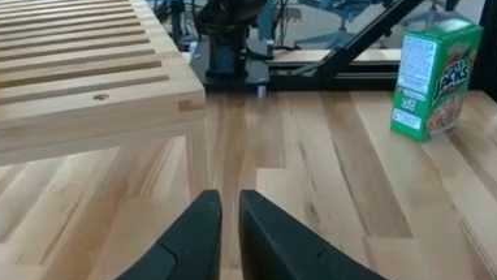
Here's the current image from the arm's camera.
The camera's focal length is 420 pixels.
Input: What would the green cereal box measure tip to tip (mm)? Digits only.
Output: 129
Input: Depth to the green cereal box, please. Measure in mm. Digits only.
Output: 422
